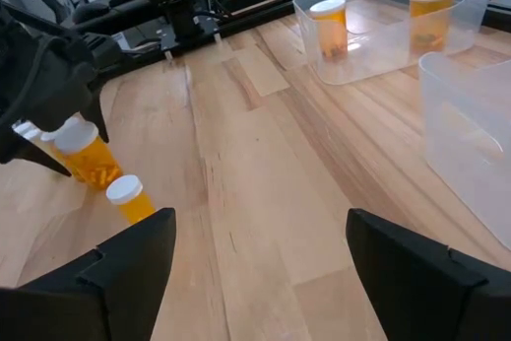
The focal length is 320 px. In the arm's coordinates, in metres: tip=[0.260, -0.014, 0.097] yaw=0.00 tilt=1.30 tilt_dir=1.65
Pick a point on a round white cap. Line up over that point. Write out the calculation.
Round white cap: pixel (124, 189)
Where the gripper would land: below the picture
Offset right in the picture ≈ -0.112 m
Offset up in the picture ≈ 0.105 m
Picture right, in the arm's axes = (cos(yaw), sin(yaw)) = (cos(0.00), sin(0.00)) = (1.000, 0.000)
Picture up, in the arm's axes = (-sin(yaw), cos(yaw)) = (0.000, 1.000)
Move = offset right * picture right + offset up * picture up = -0.112 * (1.000, 0.000) + 0.105 * (0.000, 1.000) = (-0.112, 0.105) m
Goal = tip + move = (0.260, -0.014) + (-0.112, 0.105) = (0.148, 0.091) m
Length of the move = sqrt((-0.112)^2 + 0.105^2) = 0.154 m
Lined up before moving (within 0.02 m)? 0.154 >= 0.02, so no
